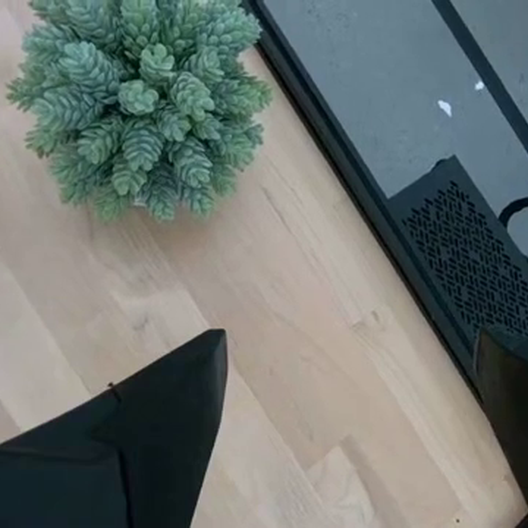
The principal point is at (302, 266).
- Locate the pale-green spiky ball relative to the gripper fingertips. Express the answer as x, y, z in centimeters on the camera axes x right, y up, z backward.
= (-9.5, 10.9, -13.0)
